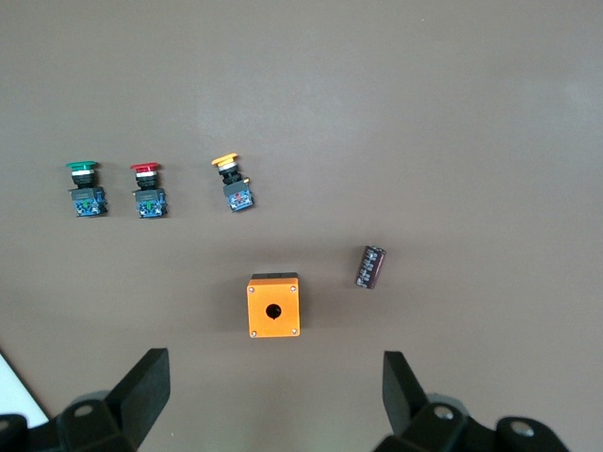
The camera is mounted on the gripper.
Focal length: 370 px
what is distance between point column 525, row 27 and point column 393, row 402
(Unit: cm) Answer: 60.1 cm.
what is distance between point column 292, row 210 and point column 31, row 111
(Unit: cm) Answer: 40.6 cm.
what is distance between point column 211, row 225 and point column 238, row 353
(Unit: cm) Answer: 21.3 cm.
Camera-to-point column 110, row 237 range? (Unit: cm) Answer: 55.7 cm.
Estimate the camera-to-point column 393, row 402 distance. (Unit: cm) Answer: 13.2 cm.
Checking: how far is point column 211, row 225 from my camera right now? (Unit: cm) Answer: 55.7 cm.
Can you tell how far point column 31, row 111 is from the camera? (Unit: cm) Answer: 52.5 cm.
